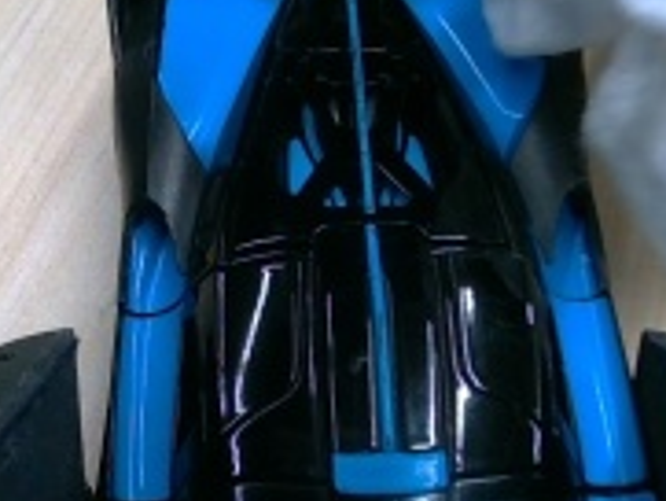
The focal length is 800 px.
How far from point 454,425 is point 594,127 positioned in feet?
0.110

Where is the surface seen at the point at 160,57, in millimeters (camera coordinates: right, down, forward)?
(-20, -23, 95)

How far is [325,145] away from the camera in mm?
87

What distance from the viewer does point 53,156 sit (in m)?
0.137

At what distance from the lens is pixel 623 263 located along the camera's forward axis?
0.130 metres

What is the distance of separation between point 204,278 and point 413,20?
39mm

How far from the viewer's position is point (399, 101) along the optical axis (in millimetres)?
90

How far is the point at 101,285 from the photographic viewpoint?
125mm

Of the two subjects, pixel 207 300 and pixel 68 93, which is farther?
pixel 68 93

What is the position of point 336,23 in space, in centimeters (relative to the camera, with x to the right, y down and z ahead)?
(0.0, -2.6, 9.5)

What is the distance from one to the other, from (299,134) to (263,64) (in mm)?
12

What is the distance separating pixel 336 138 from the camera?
87mm

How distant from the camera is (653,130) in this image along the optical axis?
0.296 feet

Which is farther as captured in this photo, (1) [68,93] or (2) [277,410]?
(1) [68,93]

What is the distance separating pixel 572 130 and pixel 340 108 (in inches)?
1.00

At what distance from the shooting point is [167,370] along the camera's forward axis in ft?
0.264

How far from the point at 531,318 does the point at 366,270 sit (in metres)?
0.017

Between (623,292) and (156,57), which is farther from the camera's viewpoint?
(623,292)

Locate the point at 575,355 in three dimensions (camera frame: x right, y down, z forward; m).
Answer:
(0.025, 0.011, 0.082)

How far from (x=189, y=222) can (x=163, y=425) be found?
22 millimetres

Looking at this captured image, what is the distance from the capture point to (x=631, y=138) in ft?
0.303
